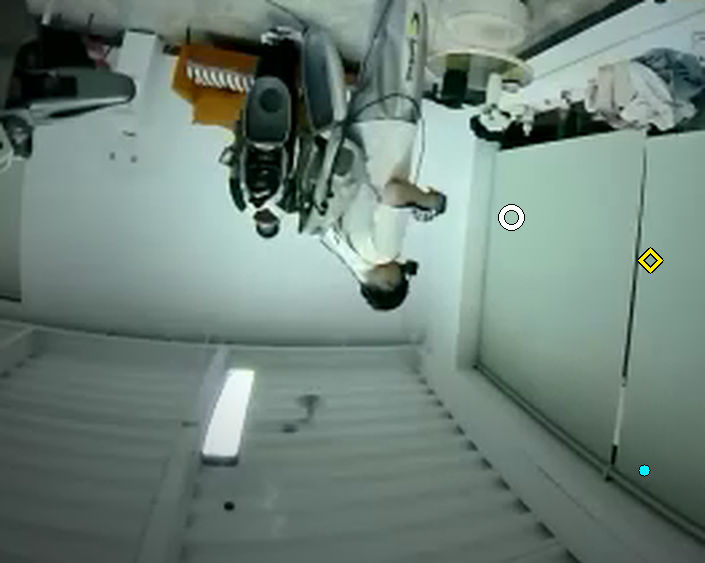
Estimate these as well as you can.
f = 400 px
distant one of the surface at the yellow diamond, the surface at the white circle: The surface at the white circle
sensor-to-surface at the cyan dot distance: 1.59 m
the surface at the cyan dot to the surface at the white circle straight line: 1.97 m
